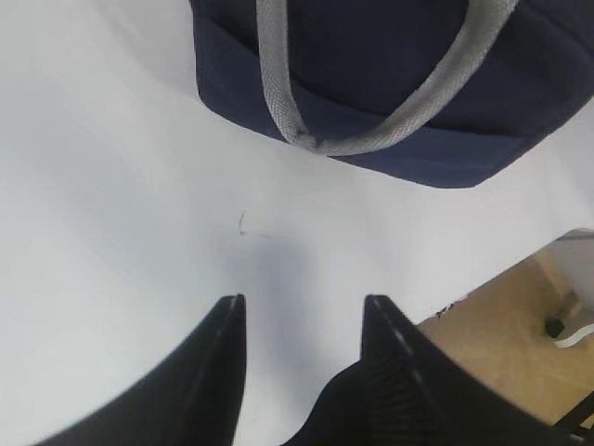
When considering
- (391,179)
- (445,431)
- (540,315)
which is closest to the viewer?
(445,431)

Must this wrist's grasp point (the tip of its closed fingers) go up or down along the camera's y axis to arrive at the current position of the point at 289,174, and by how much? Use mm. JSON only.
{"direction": "up", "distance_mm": 62}

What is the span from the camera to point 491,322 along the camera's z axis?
4.454 feet

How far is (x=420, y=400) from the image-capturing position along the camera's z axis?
73 mm

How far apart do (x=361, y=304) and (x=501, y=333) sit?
1.118 meters

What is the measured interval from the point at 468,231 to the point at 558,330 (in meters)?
1.170

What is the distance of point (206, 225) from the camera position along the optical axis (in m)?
0.388

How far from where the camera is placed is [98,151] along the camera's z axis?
0.369 m

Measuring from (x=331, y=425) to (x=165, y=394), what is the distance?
36.6 cm

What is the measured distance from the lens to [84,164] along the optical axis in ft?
1.197

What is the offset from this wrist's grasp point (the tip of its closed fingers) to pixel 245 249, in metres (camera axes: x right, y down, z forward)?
(-0.047, 0.005, 0.275)

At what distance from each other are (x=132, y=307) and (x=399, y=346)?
31.6cm

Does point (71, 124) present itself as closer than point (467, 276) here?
Yes

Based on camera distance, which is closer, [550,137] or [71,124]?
[71,124]

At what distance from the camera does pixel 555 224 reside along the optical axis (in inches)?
19.46

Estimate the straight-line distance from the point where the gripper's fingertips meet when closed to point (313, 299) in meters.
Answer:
0.293

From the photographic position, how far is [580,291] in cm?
135.3

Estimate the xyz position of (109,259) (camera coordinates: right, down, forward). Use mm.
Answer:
(-147, 41, 362)

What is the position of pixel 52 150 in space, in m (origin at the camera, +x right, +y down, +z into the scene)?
(-0.190, -0.044, 0.359)

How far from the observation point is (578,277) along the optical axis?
133.0cm

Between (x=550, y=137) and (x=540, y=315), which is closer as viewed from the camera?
(x=550, y=137)

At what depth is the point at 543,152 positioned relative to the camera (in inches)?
19.59

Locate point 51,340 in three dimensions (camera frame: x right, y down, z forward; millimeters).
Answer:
(-183, 99, 343)

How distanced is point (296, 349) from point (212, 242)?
119 mm

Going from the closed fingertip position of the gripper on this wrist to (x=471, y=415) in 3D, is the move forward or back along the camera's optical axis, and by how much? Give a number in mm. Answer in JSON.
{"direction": "back", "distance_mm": 53}

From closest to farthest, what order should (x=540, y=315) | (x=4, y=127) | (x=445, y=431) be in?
(x=445, y=431) < (x=4, y=127) < (x=540, y=315)

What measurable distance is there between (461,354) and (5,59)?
1.304 meters
